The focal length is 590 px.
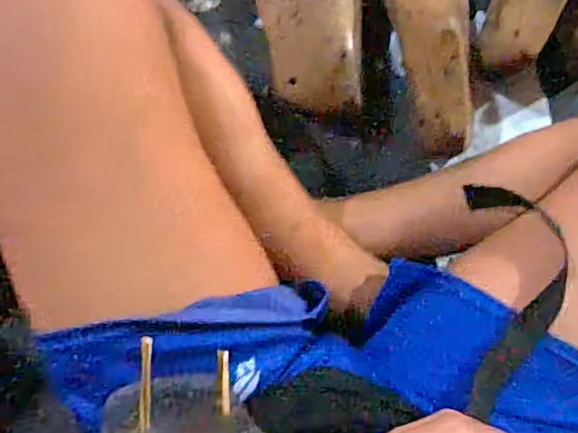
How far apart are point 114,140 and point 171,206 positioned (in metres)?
0.052

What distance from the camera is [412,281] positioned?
439 millimetres

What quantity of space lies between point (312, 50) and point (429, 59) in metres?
0.098

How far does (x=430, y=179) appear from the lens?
48.3 centimetres

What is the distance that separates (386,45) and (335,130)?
103 millimetres

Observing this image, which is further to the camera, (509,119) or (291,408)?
(509,119)

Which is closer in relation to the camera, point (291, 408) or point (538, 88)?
point (291, 408)

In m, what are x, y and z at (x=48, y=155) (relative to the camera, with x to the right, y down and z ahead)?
(-0.132, -0.035, 0.354)

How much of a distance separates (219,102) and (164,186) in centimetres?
6.4

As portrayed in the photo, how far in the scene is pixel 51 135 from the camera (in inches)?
13.77

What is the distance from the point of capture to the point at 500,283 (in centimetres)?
41.3

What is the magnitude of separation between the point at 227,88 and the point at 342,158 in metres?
0.139

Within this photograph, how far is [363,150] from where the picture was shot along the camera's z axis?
498mm

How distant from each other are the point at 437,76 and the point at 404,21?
6.3 cm

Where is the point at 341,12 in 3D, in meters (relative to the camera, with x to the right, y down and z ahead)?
(0.044, -0.168, 0.472)

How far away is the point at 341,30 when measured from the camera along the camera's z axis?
0.474 meters

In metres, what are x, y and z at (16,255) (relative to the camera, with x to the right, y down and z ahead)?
(-0.154, 0.021, 0.372)

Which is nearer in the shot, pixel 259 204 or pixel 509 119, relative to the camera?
pixel 259 204

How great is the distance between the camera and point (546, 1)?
1.485ft

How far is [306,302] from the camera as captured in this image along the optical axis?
1.400 feet

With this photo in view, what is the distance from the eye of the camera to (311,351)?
0.411 m
